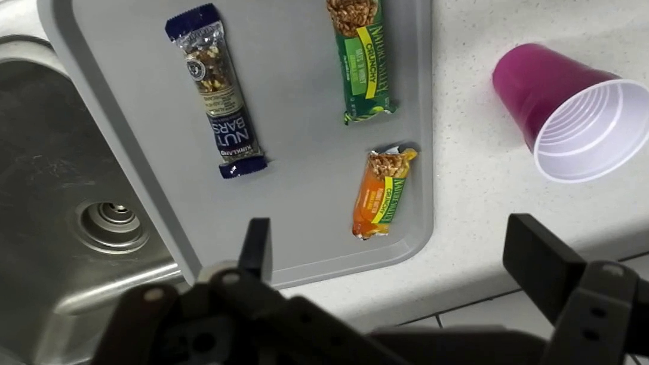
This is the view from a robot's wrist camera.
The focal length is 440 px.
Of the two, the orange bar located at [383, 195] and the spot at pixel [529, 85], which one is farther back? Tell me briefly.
The orange bar located at [383, 195] lies farther out.
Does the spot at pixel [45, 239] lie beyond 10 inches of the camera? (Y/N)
Y
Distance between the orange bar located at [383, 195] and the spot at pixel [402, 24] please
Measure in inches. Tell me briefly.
I get 6.8 inches.
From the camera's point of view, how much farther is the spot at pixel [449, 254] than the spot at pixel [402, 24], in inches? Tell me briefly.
Looks like 8.0 inches.
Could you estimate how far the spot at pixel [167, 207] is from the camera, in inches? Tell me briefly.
It's about 18.2 inches away.
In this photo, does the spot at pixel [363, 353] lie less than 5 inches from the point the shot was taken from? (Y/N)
Y
